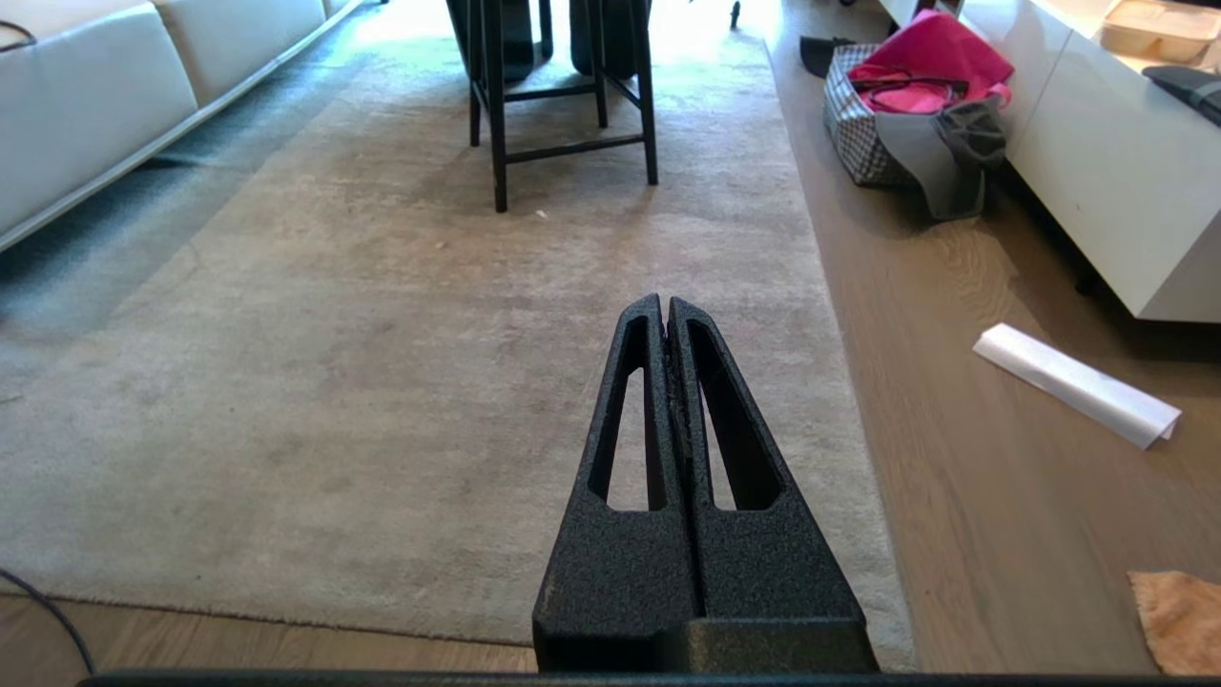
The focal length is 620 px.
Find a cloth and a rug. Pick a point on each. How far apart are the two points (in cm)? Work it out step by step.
Cloth: at (935, 68), depth ≈ 163.1 cm
Rug: at (302, 340), depth ≈ 115.2 cm
Offset in the image plane ≈ 162.0 cm
Depth offset = 163.1 − 115.2 = 47.9 cm
Straight-line distance = √(offset in the image plane² + depth offset²) = √(162.0² + 47.9²) = 168.9 cm
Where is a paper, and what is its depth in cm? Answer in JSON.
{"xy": [1117, 404], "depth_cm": 100.3}
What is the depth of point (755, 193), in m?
1.55
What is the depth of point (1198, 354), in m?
1.14
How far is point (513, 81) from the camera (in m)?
2.02
